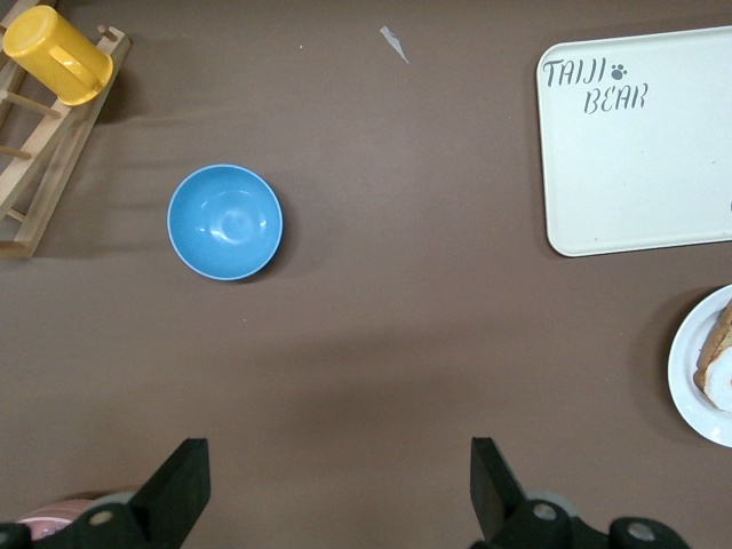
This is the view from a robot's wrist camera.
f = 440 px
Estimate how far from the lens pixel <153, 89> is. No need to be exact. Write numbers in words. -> Fifty-five centimetres
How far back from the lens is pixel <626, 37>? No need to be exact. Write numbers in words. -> Fifty-five centimetres
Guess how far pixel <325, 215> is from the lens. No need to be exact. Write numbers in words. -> Fifty-seven centimetres
